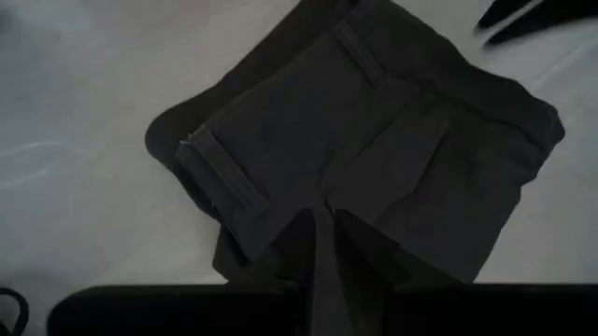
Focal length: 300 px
Tell me the distance from the viewpoint to point [557, 203]. [inches] No need to be exact.
Answer:
Roughly 12 inches.
Estimate depth: point [182, 253]. [inches] No need to be exact.
Answer:
About 10 inches.
Depth to point [375, 165], please. [inches] No need to be exact.
Answer:
Its depth is about 10 inches.
Distance from camera to point [132, 192]: does it exceed 24 inches? (Y/N)
Answer:
N
how about point [500, 195], is it farther than 20 inches from the camera
(Y/N)
Answer:
N
i need the depth for point [319, 85]
[inches] No need to be exact.
Answer:
Depth: 11 inches.
Camera distance of point [242, 71]? [inches] No need to be exact.
Answer:
Somewhere near 10 inches.
